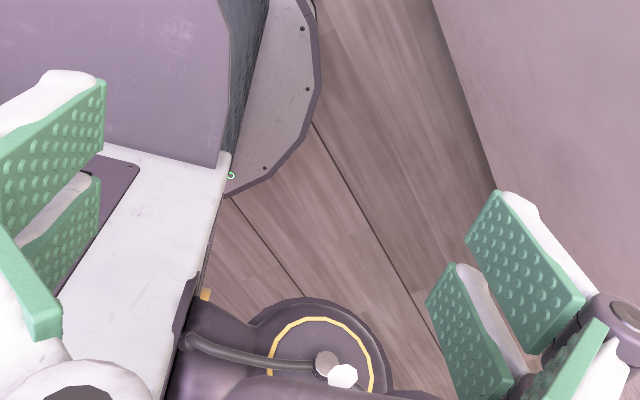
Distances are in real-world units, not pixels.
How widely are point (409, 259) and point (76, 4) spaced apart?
125.2 cm

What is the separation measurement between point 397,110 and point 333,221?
1.276 ft

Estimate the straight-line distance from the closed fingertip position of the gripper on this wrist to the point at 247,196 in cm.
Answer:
116.0

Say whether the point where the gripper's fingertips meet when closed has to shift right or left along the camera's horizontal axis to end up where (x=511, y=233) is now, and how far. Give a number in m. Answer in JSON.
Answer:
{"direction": "right", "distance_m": 0.061}

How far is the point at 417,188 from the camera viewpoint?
1279 millimetres

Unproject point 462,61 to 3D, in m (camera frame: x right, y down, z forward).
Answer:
(0.311, -0.303, 0.957)

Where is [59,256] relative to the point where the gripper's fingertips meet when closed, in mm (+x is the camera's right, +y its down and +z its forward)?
(-58, 12, -24)

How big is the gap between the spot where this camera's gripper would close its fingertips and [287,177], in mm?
1116

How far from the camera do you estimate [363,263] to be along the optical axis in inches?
56.23

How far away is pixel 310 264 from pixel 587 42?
1.122m

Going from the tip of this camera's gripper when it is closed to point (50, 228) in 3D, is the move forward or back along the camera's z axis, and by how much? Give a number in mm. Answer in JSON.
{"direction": "back", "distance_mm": 30}

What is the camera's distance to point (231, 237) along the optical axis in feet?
4.450

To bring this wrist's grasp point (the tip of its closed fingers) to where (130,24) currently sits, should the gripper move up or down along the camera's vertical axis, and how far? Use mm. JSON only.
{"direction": "up", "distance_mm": 131}

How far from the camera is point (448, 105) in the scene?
114.4 centimetres

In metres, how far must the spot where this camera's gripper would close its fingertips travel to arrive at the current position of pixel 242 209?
1.187

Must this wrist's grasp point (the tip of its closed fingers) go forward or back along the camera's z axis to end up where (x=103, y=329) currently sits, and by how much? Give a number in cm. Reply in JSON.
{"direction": "forward", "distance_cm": 8.9}

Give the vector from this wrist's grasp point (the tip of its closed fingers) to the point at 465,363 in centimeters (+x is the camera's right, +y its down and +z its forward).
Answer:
(5.1, 4.5, -0.9)

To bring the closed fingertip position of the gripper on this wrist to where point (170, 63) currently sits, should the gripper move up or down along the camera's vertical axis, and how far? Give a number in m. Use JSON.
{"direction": "up", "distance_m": 0.107}

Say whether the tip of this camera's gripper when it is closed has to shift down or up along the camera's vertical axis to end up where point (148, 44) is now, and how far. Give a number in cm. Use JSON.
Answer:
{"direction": "up", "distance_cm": 11.9}

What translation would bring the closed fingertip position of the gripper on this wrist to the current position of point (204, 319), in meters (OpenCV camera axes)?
(-0.059, 0.067, 0.121)
